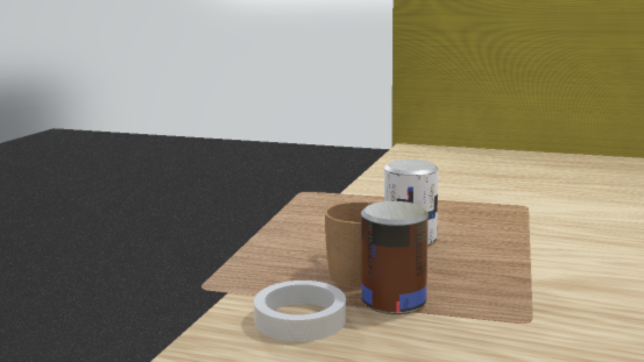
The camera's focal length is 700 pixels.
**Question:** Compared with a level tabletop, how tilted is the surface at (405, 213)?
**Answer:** About 1 deg.

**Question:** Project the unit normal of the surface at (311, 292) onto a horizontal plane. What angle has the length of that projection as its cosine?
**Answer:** About 0 deg.

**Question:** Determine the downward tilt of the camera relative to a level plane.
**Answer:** About 16 deg.

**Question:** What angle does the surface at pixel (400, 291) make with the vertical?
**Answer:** About 0 deg.

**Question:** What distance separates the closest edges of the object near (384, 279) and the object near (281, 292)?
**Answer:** About 2.7 centimeters.

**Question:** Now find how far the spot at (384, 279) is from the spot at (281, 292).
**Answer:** About 11.9 centimeters.

